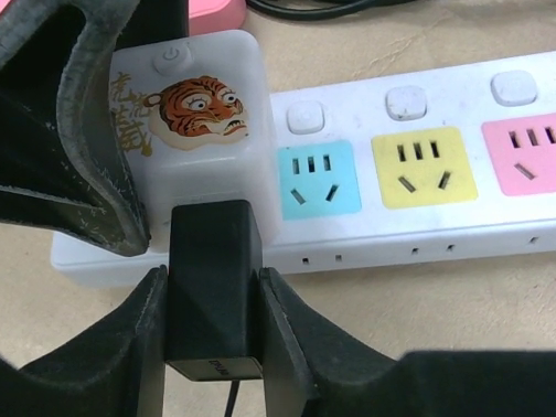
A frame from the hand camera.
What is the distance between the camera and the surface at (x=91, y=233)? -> Close to 14.3 centimeters.
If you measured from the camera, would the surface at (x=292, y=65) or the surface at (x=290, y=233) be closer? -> It's the surface at (x=290, y=233).
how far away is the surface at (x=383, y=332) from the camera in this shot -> About 21.5 centimeters from the camera.
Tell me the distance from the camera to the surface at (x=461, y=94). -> The camera is 20.3 centimeters from the surface at (x=461, y=94).
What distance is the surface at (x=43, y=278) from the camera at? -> It's about 23.7 centimeters away.
